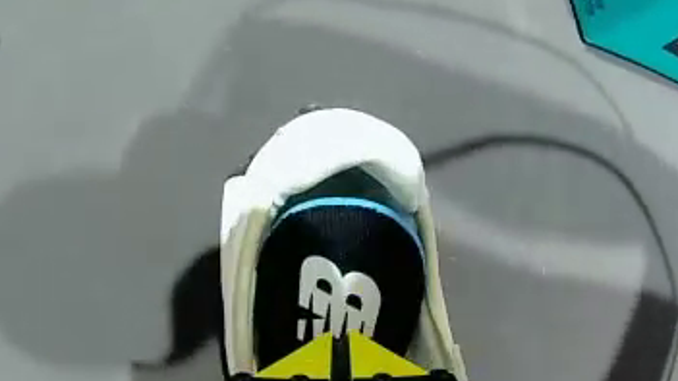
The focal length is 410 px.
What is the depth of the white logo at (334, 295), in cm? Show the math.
Physical size ≈ 2.7 cm
Edges: (300, 295), (379, 295)
Size in pixels = 379 - 300 = 79 px
Distance = focal length × physical size / size in pixels = 410 × 2.7 / 79 = 14.0 cm
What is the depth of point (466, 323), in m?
0.235
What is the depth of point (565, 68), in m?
0.295
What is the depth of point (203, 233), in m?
0.208
